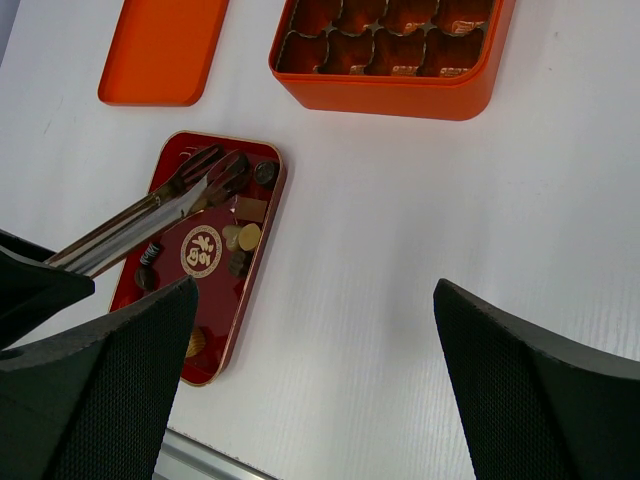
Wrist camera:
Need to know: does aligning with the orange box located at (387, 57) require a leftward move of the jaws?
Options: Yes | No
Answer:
No
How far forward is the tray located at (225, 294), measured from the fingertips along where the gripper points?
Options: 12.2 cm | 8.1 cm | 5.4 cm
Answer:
12.2 cm
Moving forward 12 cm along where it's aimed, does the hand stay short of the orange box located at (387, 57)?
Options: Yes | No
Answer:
Yes
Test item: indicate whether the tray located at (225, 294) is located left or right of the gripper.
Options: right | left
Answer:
left
